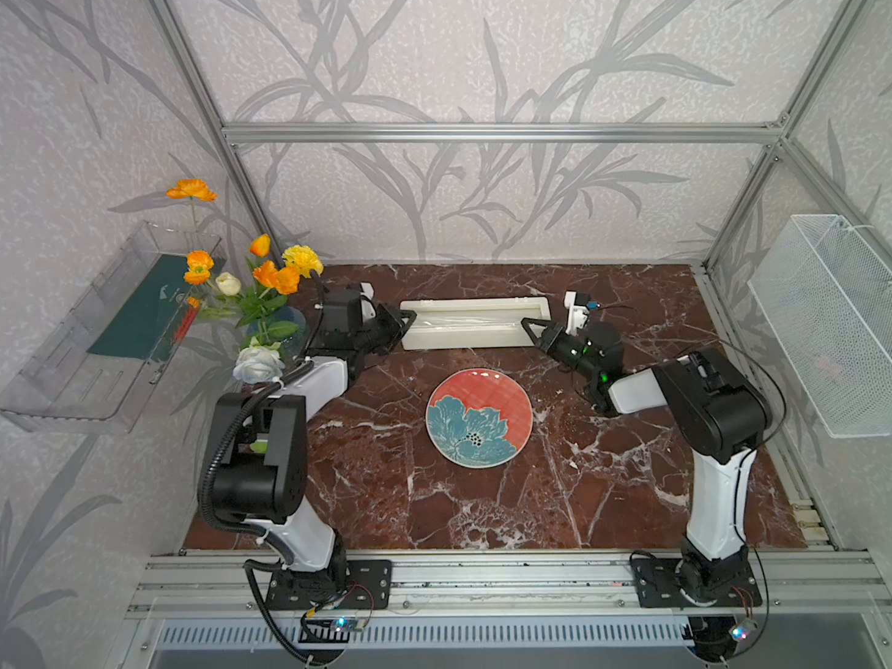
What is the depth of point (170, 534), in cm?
84.0
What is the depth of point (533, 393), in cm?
98.4
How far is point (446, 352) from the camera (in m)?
1.05
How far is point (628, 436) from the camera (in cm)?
92.3
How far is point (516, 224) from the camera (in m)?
1.18
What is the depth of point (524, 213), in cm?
115.4
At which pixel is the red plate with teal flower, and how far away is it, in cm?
(477, 418), 93.4 cm
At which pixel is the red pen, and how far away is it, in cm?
(191, 314), 71.4 cm
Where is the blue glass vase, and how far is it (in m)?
(287, 313), 0.932 m
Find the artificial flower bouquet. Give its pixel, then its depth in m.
(270, 281), 0.738 m
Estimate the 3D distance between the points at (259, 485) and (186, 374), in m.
0.54
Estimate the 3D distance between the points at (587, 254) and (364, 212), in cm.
61.3
